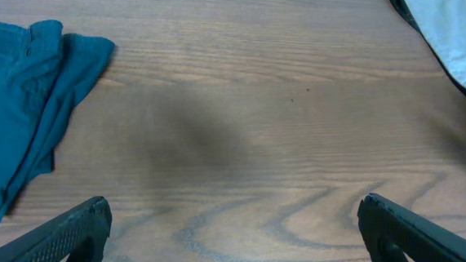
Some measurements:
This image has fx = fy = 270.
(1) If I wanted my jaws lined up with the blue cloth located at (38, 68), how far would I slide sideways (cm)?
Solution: Left: 23.7 centimeters.
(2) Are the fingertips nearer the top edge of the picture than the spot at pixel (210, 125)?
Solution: No.
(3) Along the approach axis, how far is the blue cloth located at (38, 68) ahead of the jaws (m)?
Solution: 0.238 meters.
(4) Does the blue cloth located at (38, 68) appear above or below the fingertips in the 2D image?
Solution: Above.
